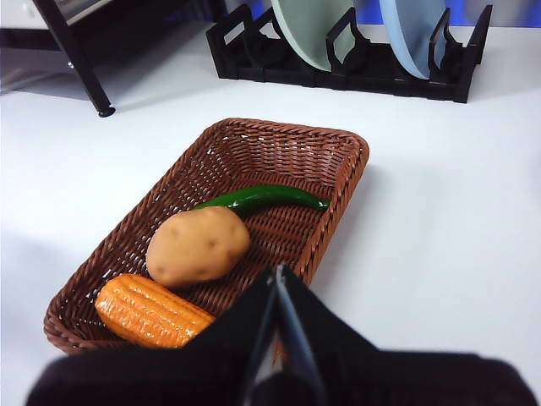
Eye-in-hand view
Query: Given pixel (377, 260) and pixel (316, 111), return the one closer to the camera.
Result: pixel (377, 260)
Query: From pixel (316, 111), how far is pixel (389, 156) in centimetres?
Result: 14.5 centimetres
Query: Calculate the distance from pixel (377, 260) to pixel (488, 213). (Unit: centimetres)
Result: 12.1 centimetres
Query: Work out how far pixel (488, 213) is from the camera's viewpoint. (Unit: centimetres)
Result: 37.6 centimetres
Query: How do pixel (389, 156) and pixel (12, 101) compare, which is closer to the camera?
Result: pixel (389, 156)
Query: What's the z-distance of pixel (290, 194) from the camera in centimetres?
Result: 38.9 centimetres
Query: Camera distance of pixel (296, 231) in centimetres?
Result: 38.2 centimetres
